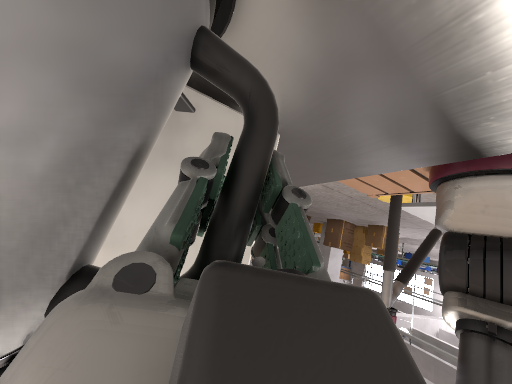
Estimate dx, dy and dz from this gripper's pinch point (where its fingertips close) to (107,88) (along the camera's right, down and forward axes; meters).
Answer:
(-0.041, -0.033, -0.064)

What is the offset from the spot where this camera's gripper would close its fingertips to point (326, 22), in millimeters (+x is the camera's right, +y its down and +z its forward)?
(70, -136, 30)

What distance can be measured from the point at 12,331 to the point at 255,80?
14.6cm

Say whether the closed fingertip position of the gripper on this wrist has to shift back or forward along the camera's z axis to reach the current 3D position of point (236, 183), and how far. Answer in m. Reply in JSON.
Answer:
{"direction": "back", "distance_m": 0.028}

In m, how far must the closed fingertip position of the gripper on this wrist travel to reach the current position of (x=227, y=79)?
0.064

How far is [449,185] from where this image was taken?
36.6cm

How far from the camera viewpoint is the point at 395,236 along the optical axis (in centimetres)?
70.0

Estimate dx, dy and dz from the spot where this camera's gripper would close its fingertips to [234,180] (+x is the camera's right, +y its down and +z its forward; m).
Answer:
(0.000, -0.002, -0.027)

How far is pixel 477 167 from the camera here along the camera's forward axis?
1.063 ft

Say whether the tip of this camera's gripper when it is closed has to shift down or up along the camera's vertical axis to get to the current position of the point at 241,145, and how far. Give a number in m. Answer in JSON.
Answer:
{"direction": "up", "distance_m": 0.022}

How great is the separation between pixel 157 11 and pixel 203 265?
111mm

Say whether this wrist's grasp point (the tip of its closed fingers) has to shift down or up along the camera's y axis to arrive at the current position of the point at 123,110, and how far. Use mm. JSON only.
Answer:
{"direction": "up", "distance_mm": 28}

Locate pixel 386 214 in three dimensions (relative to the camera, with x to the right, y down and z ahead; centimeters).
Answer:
(285.2, 49.2, 440.2)

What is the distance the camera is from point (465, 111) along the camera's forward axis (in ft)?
0.715

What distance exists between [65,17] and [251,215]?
0.317 feet

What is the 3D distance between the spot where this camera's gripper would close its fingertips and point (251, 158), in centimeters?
3.0

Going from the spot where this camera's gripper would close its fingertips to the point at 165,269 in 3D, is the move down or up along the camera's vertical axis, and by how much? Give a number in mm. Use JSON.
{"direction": "down", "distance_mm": 23}

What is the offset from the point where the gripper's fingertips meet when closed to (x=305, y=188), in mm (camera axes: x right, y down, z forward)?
(983, -65, 3819)

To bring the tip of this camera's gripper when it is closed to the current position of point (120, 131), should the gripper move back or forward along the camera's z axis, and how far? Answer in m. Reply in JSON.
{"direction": "back", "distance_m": 0.054}

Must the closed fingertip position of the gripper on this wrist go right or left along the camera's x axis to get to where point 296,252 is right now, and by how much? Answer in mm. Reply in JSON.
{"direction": "right", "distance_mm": 28}
